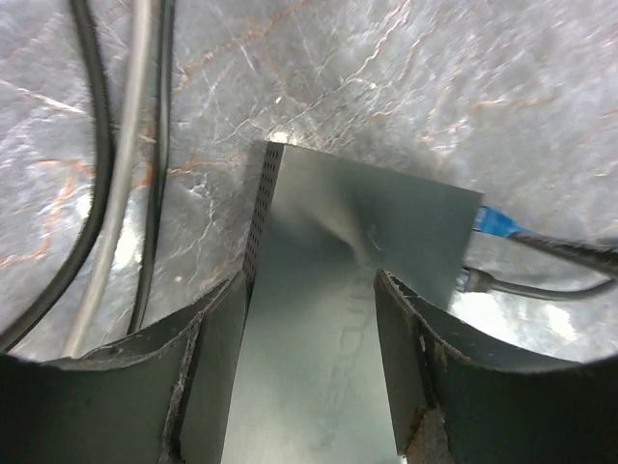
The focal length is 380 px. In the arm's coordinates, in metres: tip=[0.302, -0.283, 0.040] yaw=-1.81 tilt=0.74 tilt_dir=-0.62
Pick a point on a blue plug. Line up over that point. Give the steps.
Blue plug: at (492, 220)
Going straight down, the gripper lands at: (310, 280)
Gap right in the image ≈ 0.101 m
Gap up in the image ≈ 0.015 m
Image right, in the arm's axes = (cos(yaw), sin(yaw)) = (cos(-1.81), sin(-1.81)) = (-0.237, -0.972)
Image up, in the arm's axes = (-sin(yaw), cos(yaw)) = (0.972, -0.237)
Move = gap right * image right + gap up * image up = 0.101 * (-0.237, -0.972) + 0.015 * (0.972, -0.237) = (-0.009, -0.102) m
Target = tip + move = (0.302, -0.283) + (-0.009, -0.102) = (0.293, -0.385) m
Distance to move = sqrt((-0.009)^2 + (-0.102)^2) = 0.102 m
Lined up to begin with (within 0.02 m)? 0.102 >= 0.02, so no
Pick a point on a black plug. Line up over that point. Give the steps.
Black plug: at (476, 280)
Going straight down, the gripper lands at: (310, 280)
Gap right in the image ≈ 0.097 m
Gap up in the image ≈ -0.017 m
Image right, in the arm's axes = (cos(yaw), sin(yaw)) = (cos(-1.81), sin(-1.81)) = (-0.237, -0.972)
Image up, in the arm's axes = (-sin(yaw), cos(yaw)) = (0.972, -0.237)
Move = gap right * image right + gap up * image up = 0.097 * (-0.237, -0.972) + (-0.017) * (0.972, -0.237) = (-0.040, -0.090) m
Target = tip + move = (0.302, -0.283) + (-0.040, -0.090) = (0.262, -0.373) m
Distance to move = sqrt((-0.040)^2 + (-0.090)^2) = 0.098 m
Lined up to begin with (within 0.02 m)? 0.098 >= 0.02, so no
